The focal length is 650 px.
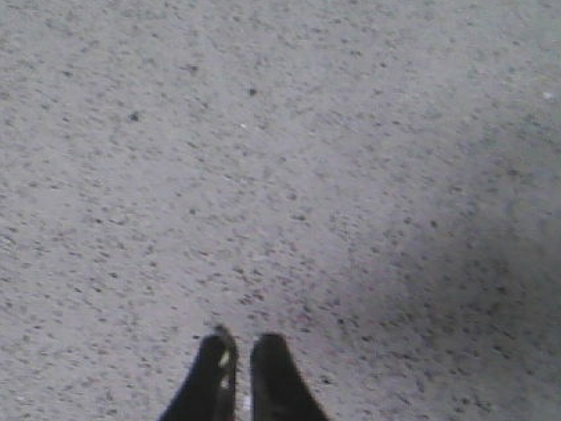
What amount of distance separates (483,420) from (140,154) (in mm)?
194

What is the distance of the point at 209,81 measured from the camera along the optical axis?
32.2 centimetres

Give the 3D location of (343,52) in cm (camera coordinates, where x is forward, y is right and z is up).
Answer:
(32.2, 3.1, 7.8)

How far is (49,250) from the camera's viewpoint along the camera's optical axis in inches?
11.97

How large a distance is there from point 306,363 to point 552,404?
0.102 meters

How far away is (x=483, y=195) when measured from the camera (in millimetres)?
303

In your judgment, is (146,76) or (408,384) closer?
(408,384)

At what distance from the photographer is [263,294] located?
29.6cm

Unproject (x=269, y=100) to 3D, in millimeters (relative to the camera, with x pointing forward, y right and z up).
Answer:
(318, -6, 54)

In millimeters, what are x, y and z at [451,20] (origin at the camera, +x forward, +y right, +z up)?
(324, 83, 93)

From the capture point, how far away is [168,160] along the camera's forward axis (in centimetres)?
31.3

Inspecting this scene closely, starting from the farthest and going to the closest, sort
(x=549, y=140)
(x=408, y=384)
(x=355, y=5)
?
(x=355, y=5) > (x=549, y=140) > (x=408, y=384)

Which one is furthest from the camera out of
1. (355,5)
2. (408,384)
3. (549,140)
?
(355,5)

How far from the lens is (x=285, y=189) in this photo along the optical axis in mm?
307

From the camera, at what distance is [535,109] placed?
0.312 m

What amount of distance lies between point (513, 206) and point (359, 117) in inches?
3.15

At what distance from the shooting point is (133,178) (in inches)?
12.25

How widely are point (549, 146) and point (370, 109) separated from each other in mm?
82

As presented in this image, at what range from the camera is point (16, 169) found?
31.4 centimetres

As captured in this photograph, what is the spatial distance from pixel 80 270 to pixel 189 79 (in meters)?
0.108

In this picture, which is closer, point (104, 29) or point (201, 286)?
point (201, 286)

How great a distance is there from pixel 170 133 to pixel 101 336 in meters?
0.102

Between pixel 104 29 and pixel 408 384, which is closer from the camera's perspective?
pixel 408 384
